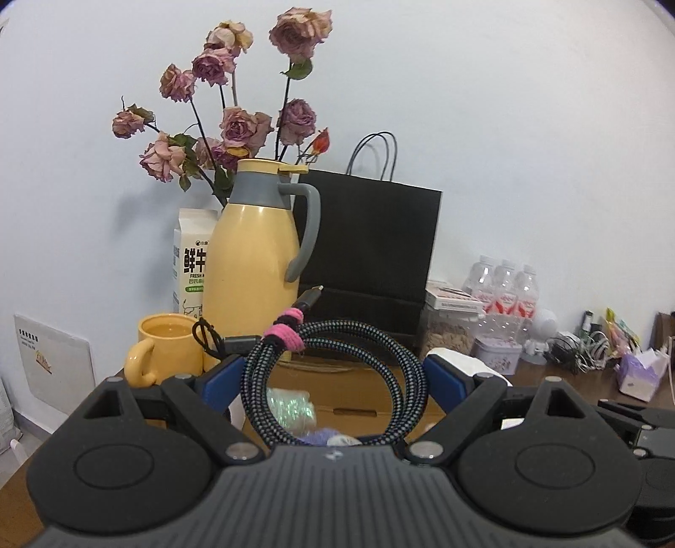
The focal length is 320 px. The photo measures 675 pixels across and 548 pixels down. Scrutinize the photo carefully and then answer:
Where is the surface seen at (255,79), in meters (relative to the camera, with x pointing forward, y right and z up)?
(0.570, -0.174, 0.442)

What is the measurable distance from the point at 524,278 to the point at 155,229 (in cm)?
86.4

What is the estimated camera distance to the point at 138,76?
548 millimetres

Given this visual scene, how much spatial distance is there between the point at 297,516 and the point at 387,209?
524mm

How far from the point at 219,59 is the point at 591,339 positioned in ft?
3.321

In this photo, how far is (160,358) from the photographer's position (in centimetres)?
36.0

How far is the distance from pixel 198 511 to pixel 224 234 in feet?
1.269

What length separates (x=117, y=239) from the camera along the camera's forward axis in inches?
24.84

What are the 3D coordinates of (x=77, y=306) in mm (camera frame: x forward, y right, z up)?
(659, -719, -69)

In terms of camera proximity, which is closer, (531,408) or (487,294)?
(531,408)

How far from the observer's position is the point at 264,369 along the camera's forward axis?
5.44 inches

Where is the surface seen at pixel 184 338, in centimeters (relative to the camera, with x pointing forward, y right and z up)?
(37.4, -19.7, -7.4)

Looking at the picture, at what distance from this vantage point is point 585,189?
627 mm

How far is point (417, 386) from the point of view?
0.439 feet

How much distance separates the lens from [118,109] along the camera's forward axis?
56.5 cm

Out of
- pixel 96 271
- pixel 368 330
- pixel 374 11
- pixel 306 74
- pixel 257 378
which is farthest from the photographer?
pixel 96 271

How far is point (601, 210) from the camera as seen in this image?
63.8 centimetres

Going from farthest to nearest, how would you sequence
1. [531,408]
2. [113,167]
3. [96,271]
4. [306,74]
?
[96,271] > [113,167] > [306,74] > [531,408]

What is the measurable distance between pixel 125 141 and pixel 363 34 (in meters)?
0.613

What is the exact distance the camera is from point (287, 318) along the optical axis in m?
0.167

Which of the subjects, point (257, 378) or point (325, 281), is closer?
point (257, 378)

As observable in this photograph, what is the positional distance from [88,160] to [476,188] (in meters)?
0.963

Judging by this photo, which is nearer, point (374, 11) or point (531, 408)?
point (531, 408)
